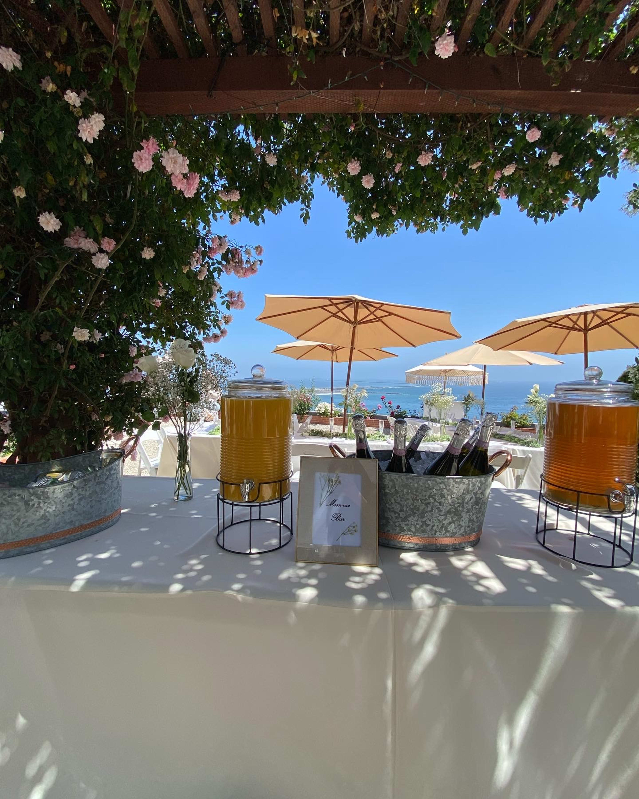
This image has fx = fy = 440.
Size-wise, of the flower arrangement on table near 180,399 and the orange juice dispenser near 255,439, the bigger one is the flower arrangement on table.
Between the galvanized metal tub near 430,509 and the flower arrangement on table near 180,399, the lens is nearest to the galvanized metal tub.
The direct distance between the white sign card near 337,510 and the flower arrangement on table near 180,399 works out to 69.1 centimetres.
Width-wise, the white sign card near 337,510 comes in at 21.2 centimetres.
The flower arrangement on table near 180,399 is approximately 24.5 centimetres in width.
